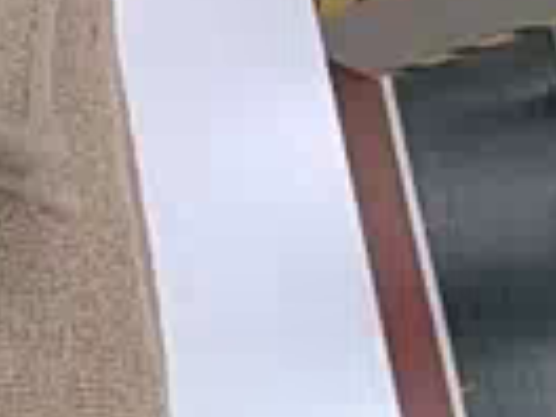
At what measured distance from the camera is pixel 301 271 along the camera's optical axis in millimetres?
406

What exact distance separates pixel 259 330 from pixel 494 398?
3.15 meters

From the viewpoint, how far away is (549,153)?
17.129ft

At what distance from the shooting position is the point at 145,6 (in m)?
0.34

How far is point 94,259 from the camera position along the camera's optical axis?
0.912ft

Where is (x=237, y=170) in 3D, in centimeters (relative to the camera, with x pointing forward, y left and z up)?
(37.6, 1.7, 1.6)

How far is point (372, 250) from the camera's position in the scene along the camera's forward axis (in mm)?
2700

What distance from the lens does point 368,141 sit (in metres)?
2.86

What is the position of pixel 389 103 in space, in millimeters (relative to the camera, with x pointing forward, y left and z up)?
(3118, -366, 360)

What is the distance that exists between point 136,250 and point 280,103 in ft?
0.49

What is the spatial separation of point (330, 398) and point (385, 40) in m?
2.26

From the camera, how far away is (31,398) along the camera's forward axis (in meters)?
0.24

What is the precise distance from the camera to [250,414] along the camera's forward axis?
0.34m

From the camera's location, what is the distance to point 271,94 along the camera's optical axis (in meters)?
0.42

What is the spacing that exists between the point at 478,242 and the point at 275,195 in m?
3.33

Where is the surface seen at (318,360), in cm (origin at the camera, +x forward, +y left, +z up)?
(40.0, -1.5, -6.3)
